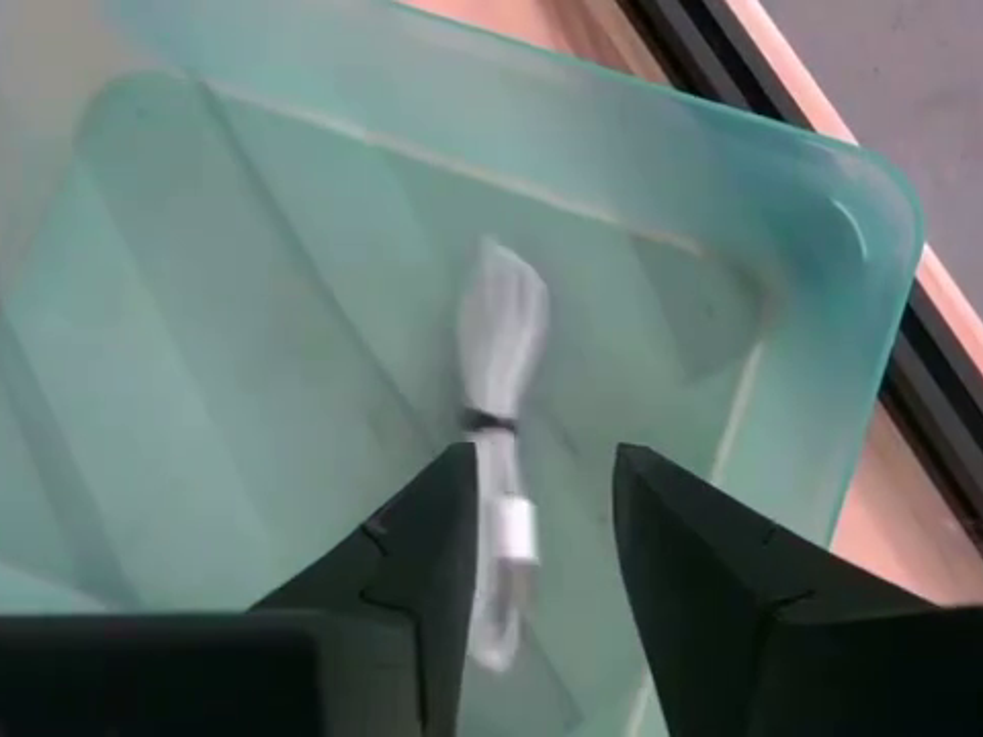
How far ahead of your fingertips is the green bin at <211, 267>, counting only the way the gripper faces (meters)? 0.120 meters
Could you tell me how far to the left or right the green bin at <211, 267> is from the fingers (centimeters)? left by 10.3 centimeters
